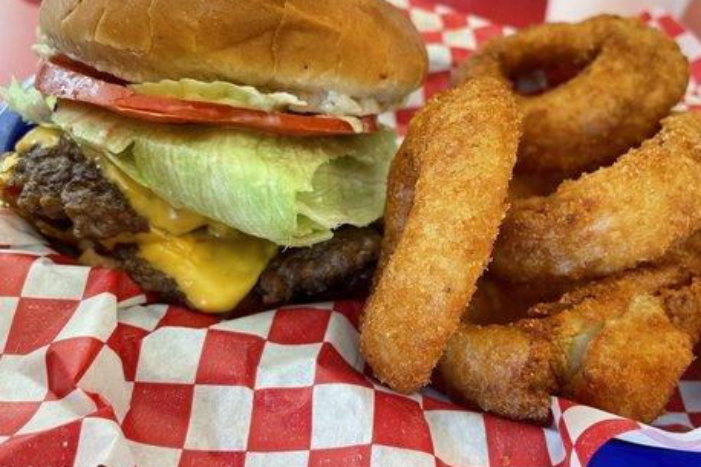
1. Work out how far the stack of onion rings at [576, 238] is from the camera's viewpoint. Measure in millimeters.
About 340mm
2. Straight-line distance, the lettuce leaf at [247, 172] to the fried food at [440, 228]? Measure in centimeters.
About 6.1cm
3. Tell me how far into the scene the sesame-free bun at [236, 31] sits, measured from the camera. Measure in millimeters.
About 340mm
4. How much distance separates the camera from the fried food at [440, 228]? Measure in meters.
About 0.317m
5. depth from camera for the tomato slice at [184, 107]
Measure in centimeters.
About 33.8cm
